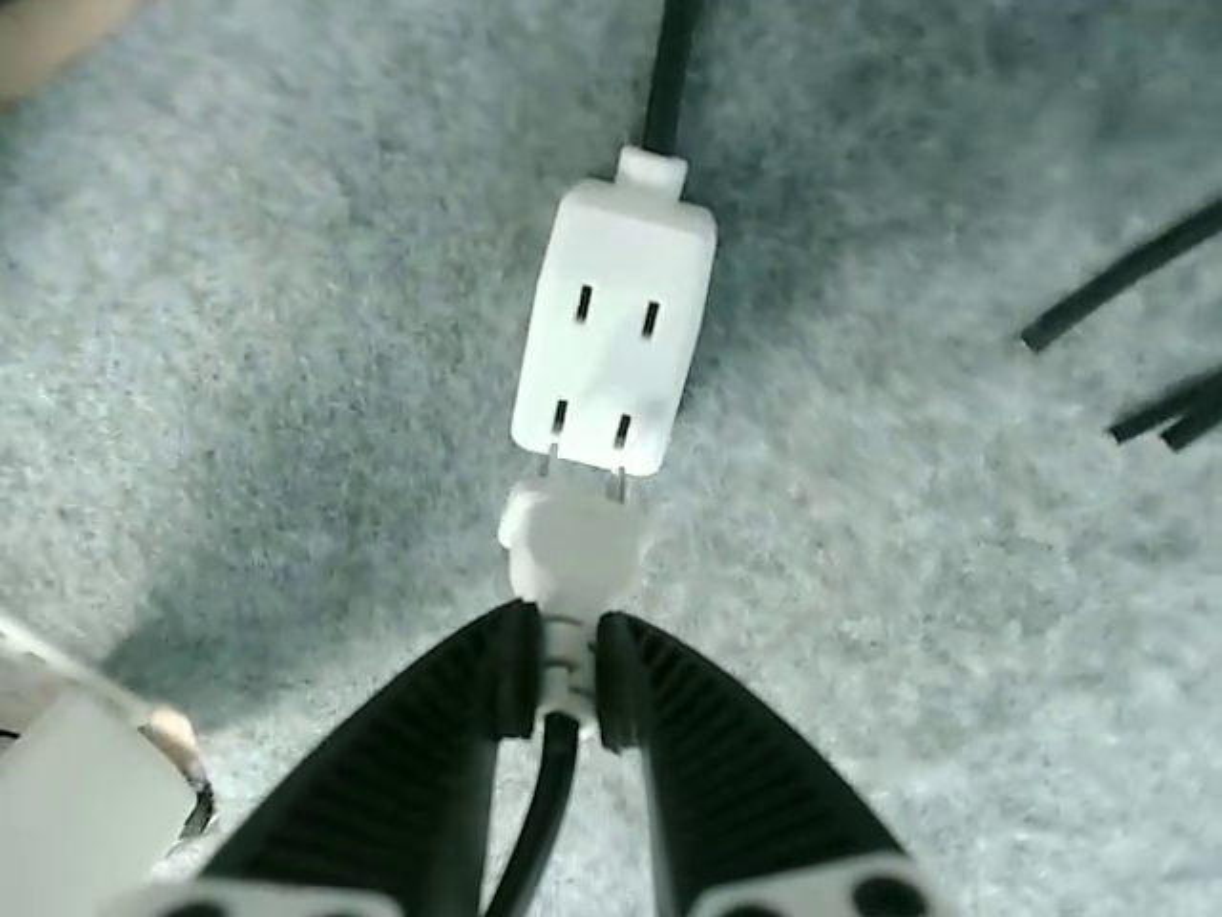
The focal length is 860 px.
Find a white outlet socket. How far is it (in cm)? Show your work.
Position in the image: (611, 344)
Opposite edges: (579, 464), (656, 156)
Apparent size = sqrt((656 - 579)^2 + (464 - 156)^2) = 317 px
Actual size ≈ 5.5 cm
Distance from the camera = focal length * actual size / apparent size = 860 * 5.5 / 317 = 14.9 cm
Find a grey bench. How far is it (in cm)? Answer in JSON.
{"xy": [231, 287], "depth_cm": 17.0}
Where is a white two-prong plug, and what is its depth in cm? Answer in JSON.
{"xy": [569, 545], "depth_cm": 13.1}
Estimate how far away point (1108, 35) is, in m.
0.138
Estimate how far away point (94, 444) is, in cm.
18.9
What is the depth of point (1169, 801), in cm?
21.2
